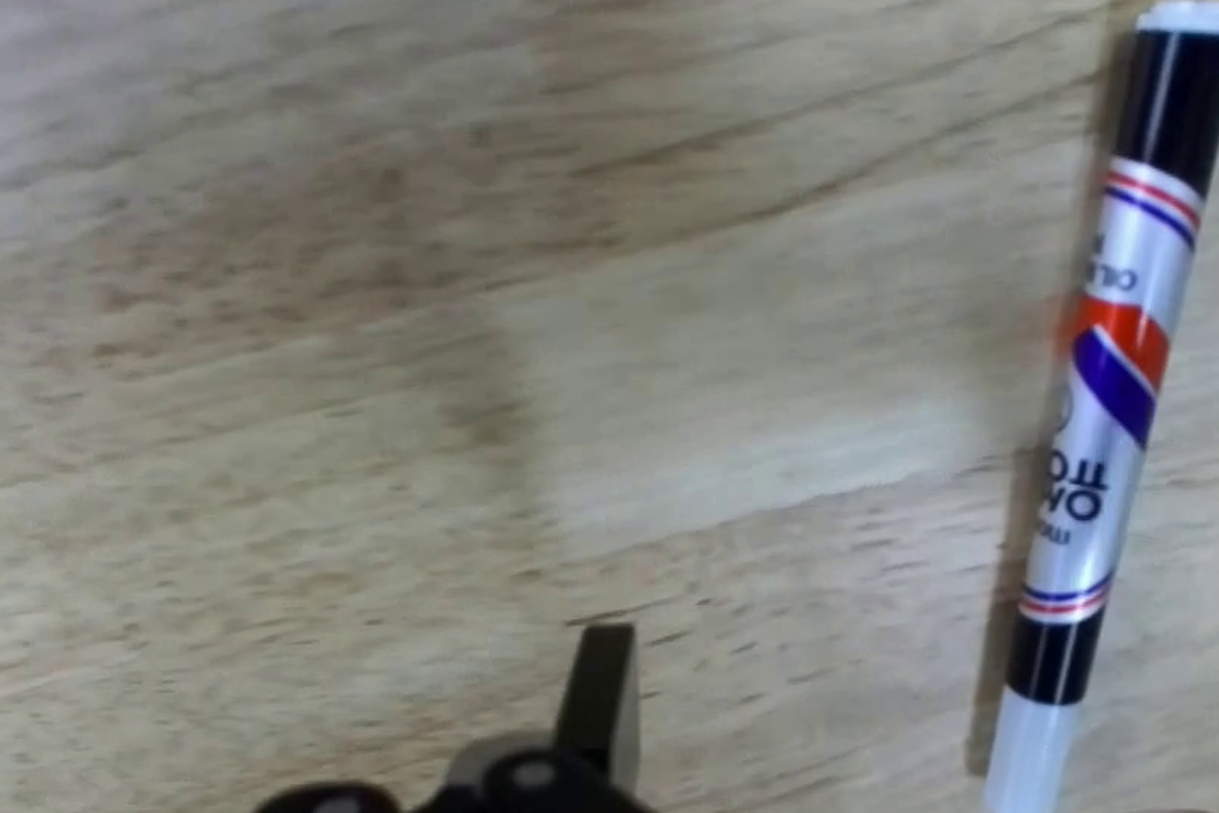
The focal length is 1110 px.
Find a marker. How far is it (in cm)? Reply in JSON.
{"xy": [1189, 41], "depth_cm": 16.3}
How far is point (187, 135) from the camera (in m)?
0.170
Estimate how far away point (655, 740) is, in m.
0.218
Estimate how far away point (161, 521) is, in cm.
19.3
